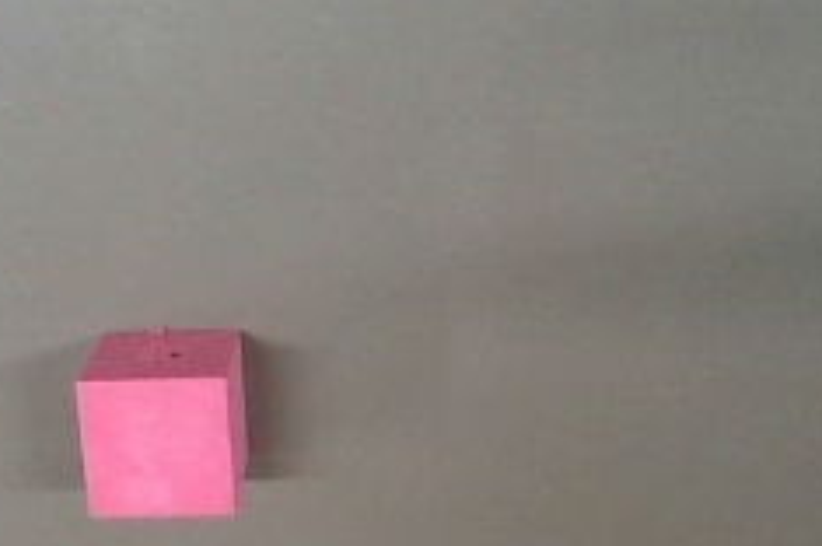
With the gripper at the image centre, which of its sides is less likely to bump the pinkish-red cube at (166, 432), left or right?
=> right
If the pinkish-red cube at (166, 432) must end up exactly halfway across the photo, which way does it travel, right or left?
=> right
